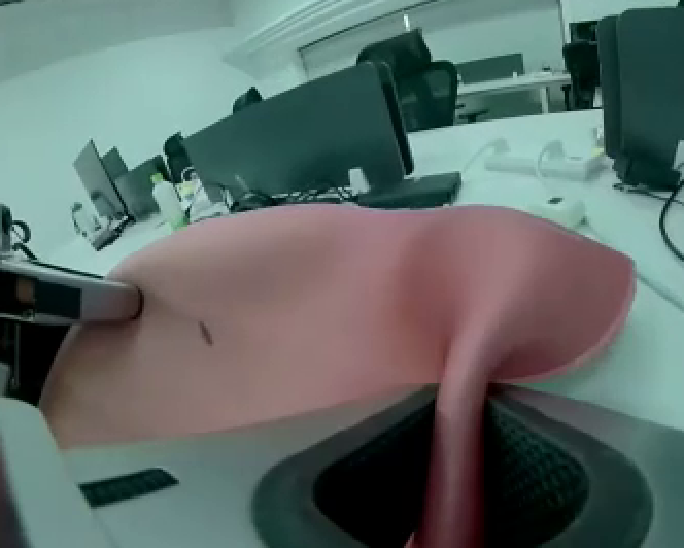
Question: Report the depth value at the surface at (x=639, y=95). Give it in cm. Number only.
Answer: 24.3

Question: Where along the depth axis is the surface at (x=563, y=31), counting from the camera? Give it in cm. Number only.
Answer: 193.8

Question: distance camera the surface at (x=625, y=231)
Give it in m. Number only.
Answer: 0.244

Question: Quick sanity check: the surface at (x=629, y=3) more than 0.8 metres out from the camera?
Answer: Yes

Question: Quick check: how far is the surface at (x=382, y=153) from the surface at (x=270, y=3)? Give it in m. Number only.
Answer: 4.540

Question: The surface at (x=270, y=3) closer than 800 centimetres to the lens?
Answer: Yes

